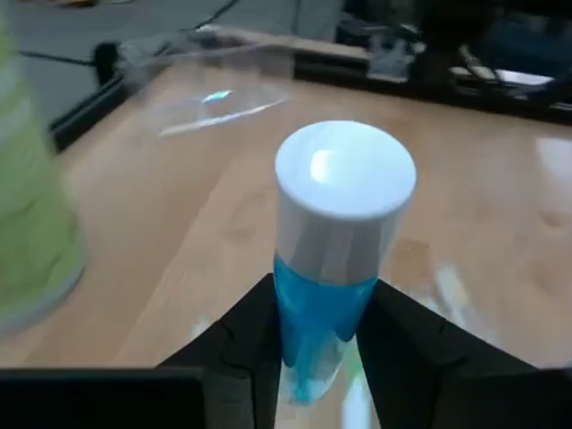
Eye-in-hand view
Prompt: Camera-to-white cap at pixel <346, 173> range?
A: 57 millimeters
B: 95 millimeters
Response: A

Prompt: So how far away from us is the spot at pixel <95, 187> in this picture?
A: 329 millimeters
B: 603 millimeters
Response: A

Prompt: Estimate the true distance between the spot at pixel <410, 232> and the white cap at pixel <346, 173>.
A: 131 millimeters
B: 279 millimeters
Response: B

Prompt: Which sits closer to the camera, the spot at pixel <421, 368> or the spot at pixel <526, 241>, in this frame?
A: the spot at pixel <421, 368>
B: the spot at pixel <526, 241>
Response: A

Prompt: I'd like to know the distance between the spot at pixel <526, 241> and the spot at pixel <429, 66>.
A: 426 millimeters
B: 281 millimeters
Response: B

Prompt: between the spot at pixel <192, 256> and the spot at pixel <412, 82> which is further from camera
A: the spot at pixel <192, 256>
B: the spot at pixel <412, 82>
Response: B

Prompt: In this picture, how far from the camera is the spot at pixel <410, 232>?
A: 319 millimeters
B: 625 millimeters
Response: A

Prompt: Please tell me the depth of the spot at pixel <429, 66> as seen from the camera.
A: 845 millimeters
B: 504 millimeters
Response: B

